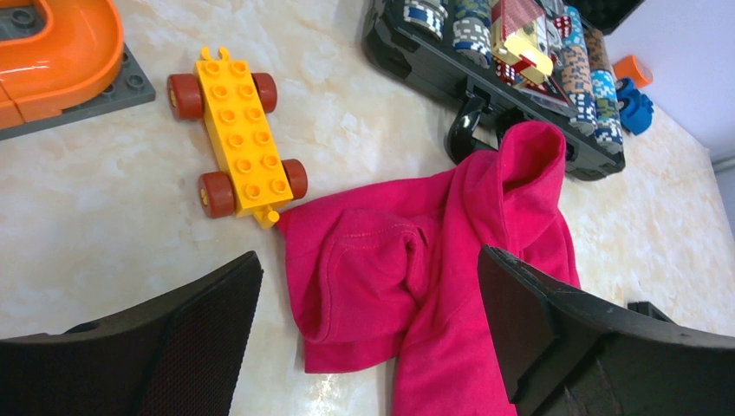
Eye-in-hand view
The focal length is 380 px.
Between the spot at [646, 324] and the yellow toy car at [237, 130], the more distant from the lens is the yellow toy car at [237, 130].
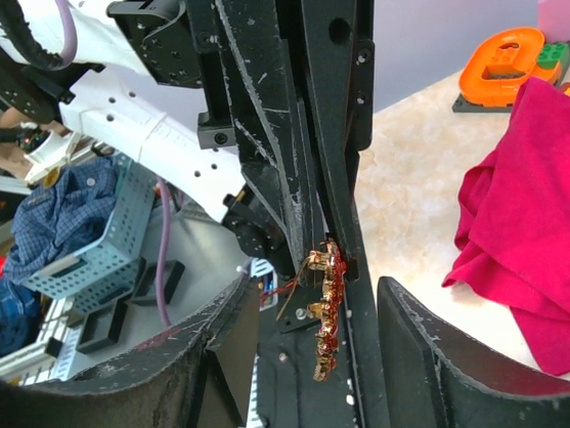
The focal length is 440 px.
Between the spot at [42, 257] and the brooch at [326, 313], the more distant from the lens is the spot at [42, 257].
